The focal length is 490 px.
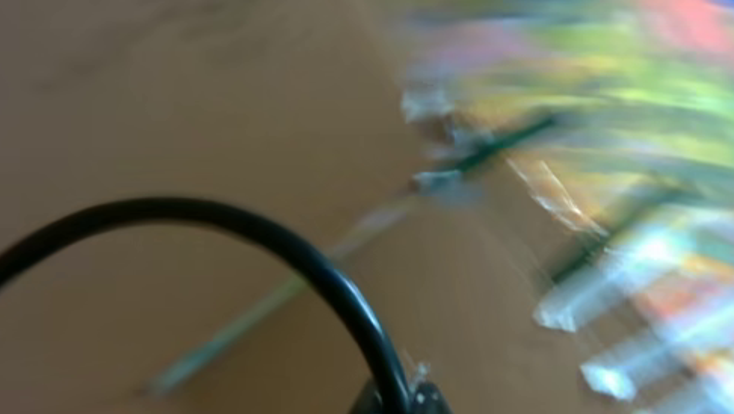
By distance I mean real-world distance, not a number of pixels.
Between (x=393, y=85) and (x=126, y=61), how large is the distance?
39.7 cm

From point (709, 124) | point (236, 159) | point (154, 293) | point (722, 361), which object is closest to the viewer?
point (236, 159)

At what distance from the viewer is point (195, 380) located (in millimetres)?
1051

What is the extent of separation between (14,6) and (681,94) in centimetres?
144.5

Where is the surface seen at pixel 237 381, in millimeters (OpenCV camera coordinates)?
(-266, 362, 1025)

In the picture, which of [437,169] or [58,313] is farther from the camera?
[437,169]

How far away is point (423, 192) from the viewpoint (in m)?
1.01

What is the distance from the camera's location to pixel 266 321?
1.03 meters

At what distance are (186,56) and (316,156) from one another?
11.25 inches

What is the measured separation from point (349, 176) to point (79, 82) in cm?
47.1

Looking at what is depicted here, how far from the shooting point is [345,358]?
97.4cm

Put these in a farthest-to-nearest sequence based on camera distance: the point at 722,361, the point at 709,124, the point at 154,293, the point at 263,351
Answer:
the point at 709,124 → the point at 263,351 → the point at 722,361 → the point at 154,293

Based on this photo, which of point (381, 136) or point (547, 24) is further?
point (547, 24)

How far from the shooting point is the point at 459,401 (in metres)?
0.90

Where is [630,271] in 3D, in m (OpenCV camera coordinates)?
(0.492, 0.120, 0.873)

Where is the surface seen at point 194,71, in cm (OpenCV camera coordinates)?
(-15.7, -12.3, 46.8)

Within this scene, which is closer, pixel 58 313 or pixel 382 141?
pixel 58 313

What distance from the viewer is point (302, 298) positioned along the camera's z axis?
3.360 ft

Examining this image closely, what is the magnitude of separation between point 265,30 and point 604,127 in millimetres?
1017

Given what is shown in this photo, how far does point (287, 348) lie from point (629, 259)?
2.275 ft

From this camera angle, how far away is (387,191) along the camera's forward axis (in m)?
0.98

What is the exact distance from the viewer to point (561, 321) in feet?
2.89

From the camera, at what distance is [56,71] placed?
1.258 feet
